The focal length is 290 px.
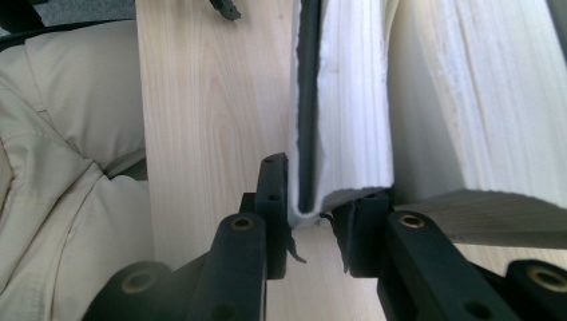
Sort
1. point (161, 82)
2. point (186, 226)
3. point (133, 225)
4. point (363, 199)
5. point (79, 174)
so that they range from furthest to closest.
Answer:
point (79, 174), point (133, 225), point (161, 82), point (186, 226), point (363, 199)

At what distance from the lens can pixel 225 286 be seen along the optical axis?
0.05 m

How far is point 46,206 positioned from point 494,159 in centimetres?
39.9

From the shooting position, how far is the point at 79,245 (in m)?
0.31

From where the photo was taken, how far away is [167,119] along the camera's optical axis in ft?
0.91

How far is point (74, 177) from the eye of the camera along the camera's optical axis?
0.35 m

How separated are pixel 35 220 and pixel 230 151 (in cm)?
22.7

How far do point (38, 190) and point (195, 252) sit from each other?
0.21 metres

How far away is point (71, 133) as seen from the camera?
0.36m

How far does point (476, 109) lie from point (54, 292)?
1.248 ft

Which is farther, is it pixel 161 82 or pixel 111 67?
pixel 111 67

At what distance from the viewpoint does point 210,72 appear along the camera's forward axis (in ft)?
0.95

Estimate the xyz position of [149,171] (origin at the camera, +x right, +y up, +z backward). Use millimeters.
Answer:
(-122, -11, -264)

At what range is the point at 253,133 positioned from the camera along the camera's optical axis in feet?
0.90

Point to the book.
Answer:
[341,127]

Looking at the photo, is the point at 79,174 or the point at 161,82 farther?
the point at 79,174

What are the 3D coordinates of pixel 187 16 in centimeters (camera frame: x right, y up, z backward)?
(-10.1, 15.3, -30.9)

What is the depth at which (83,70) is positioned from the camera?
1.194 feet
